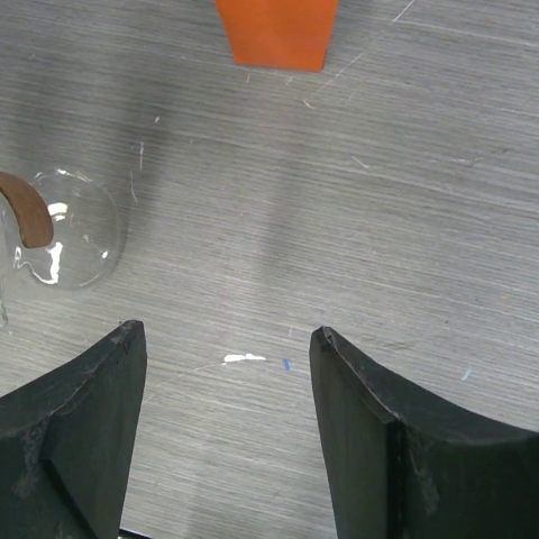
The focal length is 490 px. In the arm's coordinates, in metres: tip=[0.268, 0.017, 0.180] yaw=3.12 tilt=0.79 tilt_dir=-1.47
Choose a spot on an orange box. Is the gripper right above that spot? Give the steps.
Orange box: pixel (276, 28)
Going straight down, the gripper lands at: (263, 280)
Gap right in the picture ~ 0.011 m
Gap up in the picture ~ 0.125 m
Picture right, in the arm's axes = (cos(yaw), sin(yaw)) = (cos(3.12), sin(3.12)) = (-1.000, 0.022)
Picture up, in the arm's axes = (-sin(yaw), cos(yaw)) = (-0.022, -1.000)
Move = gap right * picture right + gap up * picture up = 0.011 * (-1.000, 0.022) + 0.125 * (-0.022, -1.000) = (-0.014, -0.125) m
Goal = tip + move = (0.268, 0.017) + (-0.014, -0.125) = (0.254, -0.108) m
Length of the move = sqrt((-0.014)**2 + (-0.125)**2) = 0.126 m
Lined up (within 0.02 m)? 0.126 >= 0.02, so no
